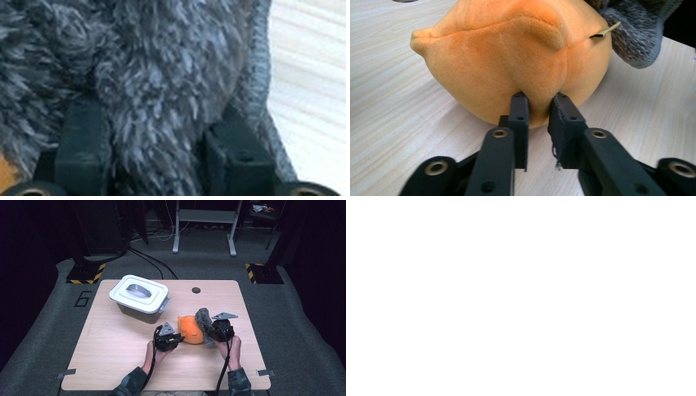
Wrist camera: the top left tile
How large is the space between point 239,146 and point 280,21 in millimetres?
189

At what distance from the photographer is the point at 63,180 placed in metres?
0.071

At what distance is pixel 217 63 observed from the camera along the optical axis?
0.292 ft

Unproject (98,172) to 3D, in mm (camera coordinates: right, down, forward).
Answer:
(-13, 12, 72)

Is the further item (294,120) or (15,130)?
(294,120)

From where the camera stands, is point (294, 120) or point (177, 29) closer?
point (177, 29)

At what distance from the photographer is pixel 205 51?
88 mm

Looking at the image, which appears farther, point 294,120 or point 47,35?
point 294,120

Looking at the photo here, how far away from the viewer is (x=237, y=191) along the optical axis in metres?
0.077

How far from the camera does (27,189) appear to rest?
0.069m

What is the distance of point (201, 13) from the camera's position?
0.089 metres

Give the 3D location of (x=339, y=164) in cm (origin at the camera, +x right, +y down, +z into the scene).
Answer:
(7.5, 3.1, 21.5)

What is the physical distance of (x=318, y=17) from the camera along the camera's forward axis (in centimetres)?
26.1

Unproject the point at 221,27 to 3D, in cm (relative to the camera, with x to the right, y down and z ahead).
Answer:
(0.9, -1.4, 9.0)

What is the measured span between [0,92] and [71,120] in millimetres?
16

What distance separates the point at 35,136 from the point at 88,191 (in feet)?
0.079

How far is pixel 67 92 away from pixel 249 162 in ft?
0.137

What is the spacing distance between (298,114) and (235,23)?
0.144 meters

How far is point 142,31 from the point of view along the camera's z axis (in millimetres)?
91

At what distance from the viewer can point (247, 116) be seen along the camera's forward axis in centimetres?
12.1

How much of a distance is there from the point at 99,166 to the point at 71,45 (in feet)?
0.107
